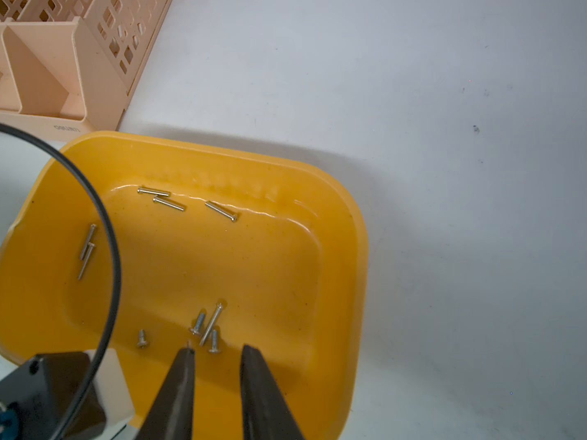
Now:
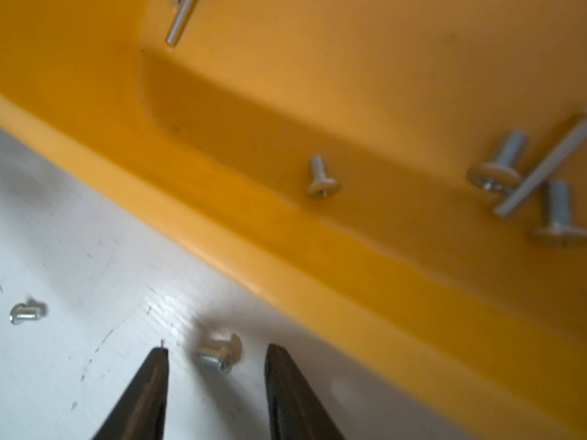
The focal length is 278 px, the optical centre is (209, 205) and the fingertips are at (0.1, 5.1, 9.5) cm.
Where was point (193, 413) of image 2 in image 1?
out of view
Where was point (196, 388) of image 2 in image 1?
out of view
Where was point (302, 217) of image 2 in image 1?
[137, 358]
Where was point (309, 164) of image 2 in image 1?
[138, 333]
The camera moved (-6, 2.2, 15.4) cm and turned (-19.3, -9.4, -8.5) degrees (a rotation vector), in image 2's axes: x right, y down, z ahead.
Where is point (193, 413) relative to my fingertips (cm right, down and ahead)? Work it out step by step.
Match in image 1: out of view, so can't triangulate
Depth ≈ 10.3 cm
Right of the camera ≈ -0.6 cm
Down from the camera ≈ 7.2 cm
From the fingertips = (right, down, depth) - fingertips = (-0.6, 7.2, 10.3) - (0.1, 5.1, 9.5) = (-0.7, 2.1, 0.8) cm
Between the fingers? no
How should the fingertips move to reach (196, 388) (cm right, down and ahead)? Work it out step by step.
Match in image 1: out of view, so can't triangulate
Depth ≈ 10.3 cm
Right of the camera ≈ -0.5 cm
Down from the camera ≈ 6.3 cm
From the fingertips = (right, down, depth) - fingertips = (-0.5, 6.3, 10.3) - (0.1, 5.1, 9.5) = (-0.6, 1.2, 0.8) cm
Between the fingers? maybe
